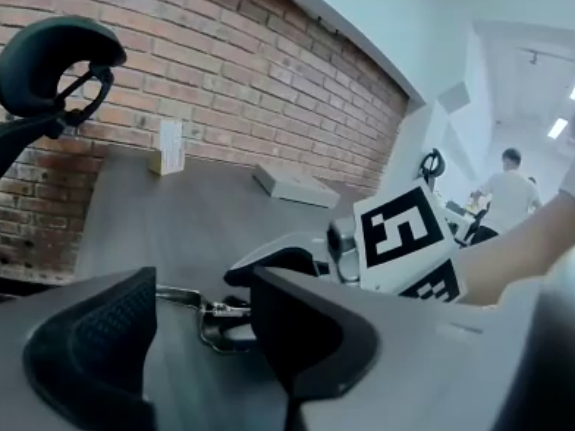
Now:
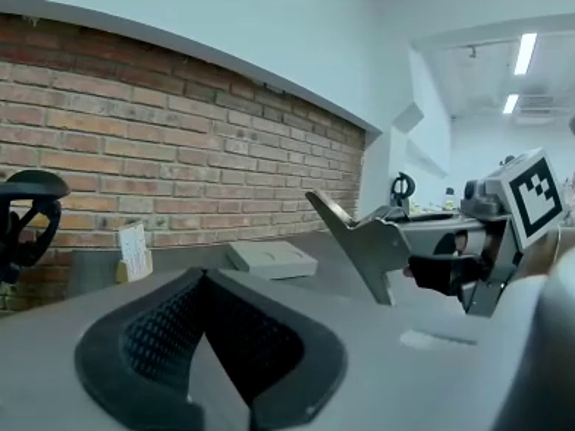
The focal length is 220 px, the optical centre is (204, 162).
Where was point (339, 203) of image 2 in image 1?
[368, 162]
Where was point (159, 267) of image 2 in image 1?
[189, 170]
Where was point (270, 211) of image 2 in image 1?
[300, 148]
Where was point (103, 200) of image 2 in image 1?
[145, 99]
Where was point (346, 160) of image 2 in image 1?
[384, 121]
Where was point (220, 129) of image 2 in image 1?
[268, 53]
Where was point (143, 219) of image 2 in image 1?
[180, 123]
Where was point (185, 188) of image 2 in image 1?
[224, 103]
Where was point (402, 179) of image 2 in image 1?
[434, 156]
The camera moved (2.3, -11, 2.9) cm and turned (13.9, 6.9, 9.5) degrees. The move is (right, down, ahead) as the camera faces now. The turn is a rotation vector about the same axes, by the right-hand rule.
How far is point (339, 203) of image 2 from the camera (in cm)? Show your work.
Same point in image 1: (368, 162)
Lens distortion: too large to triangulate
Depth by eye ≈ 123.3 cm
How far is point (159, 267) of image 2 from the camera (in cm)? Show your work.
Same point in image 1: (189, 170)
Lens distortion: too large to triangulate
Depth by eye ≈ 57.9 cm
